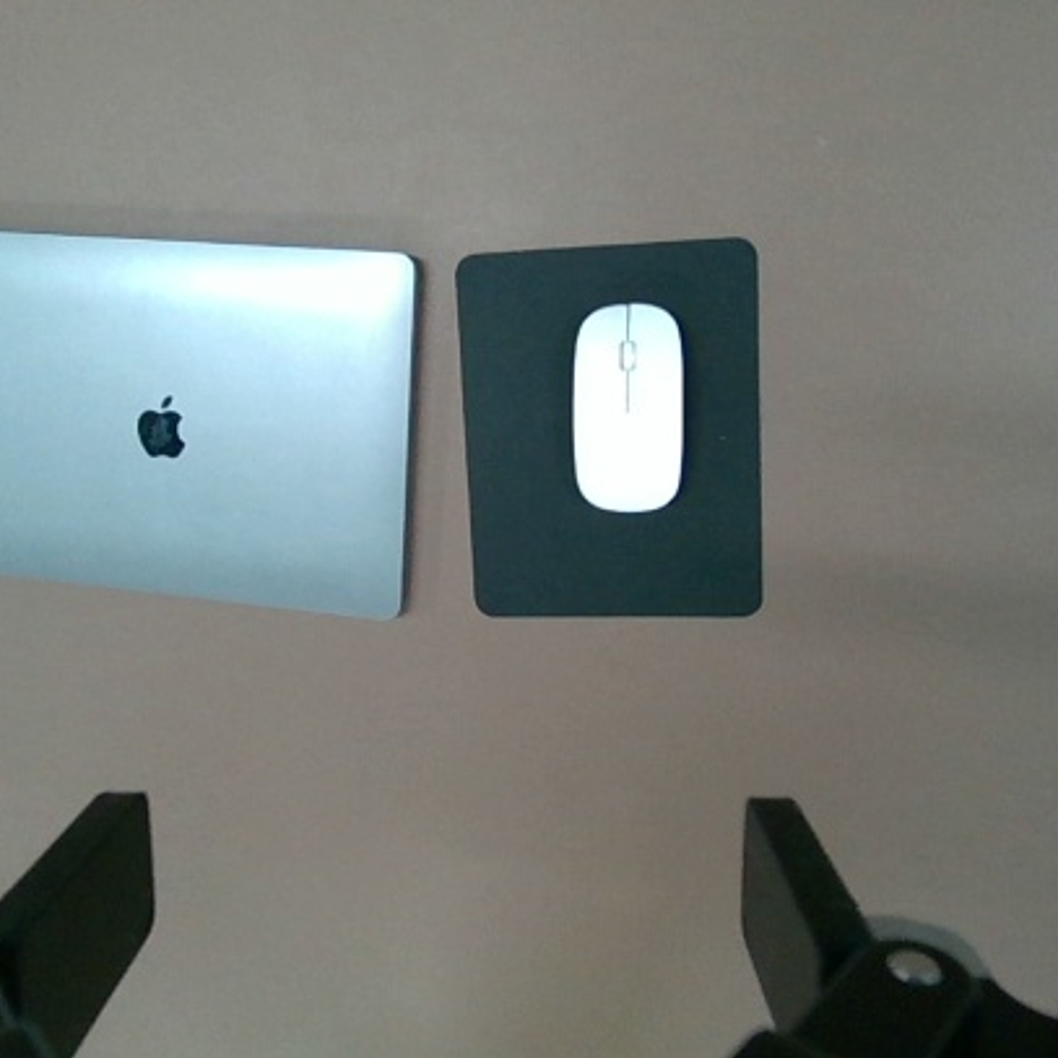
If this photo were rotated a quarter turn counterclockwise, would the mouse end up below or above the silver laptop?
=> above
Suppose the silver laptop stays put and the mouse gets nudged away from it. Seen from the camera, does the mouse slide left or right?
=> right
